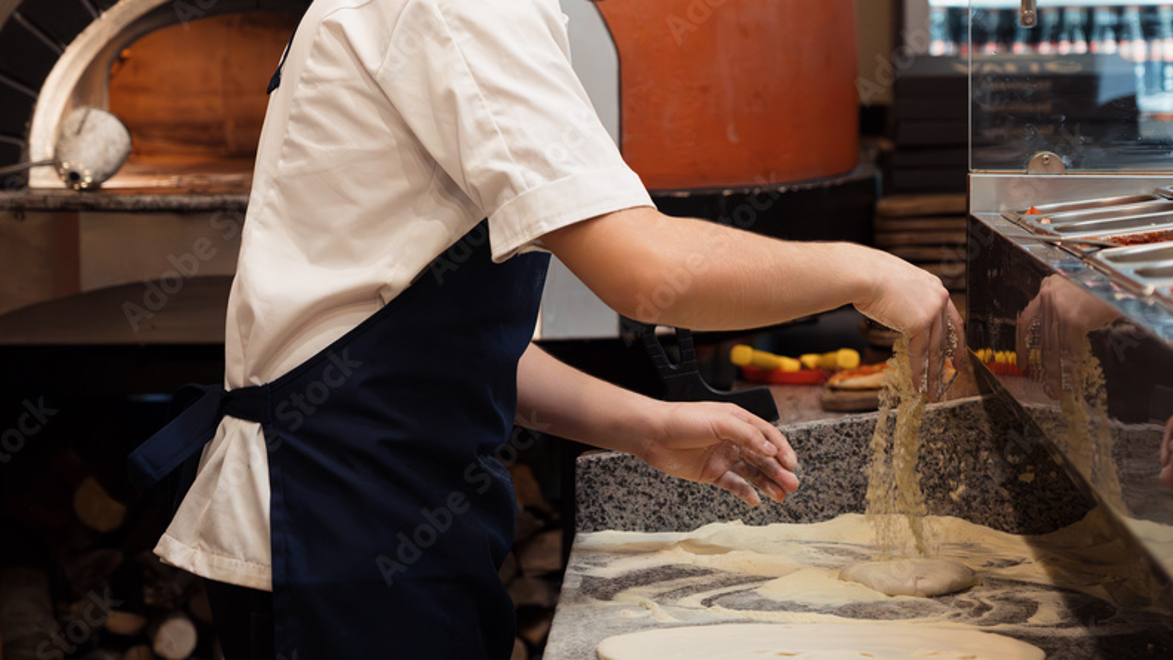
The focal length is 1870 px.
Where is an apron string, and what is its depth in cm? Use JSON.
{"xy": [195, 429], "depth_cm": 201.5}
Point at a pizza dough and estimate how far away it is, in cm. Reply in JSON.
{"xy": [912, 577], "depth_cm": 206.7}
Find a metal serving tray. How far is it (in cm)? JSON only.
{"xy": [1096, 214], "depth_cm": 214.2}
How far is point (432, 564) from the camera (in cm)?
193.9
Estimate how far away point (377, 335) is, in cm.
188.7
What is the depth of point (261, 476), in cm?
193.4
